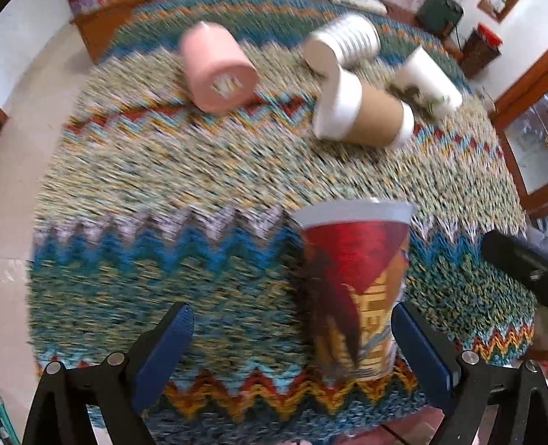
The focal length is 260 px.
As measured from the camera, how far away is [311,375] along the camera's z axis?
17.9 cm

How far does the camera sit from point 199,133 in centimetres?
23.3

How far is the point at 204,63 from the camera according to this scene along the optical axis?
190 mm

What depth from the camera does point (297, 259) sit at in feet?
0.678

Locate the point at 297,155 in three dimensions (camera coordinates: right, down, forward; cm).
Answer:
(2.2, -6.4, 23.5)

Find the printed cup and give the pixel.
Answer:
[355, 289]

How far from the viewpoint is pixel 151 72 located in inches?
10.08

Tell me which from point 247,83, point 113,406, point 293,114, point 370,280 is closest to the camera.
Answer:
point 113,406

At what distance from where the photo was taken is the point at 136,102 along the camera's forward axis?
0.238m

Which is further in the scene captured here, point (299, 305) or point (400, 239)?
point (299, 305)

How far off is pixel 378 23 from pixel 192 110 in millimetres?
427

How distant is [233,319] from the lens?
18.7 centimetres

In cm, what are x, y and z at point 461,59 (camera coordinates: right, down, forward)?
(122.4, -113.0, 108.9)

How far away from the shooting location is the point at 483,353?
0.191m

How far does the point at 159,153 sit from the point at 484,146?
447 millimetres

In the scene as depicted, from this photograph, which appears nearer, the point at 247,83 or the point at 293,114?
the point at 247,83

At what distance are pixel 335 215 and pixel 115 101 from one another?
11.25 inches

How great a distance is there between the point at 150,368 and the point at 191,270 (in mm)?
128
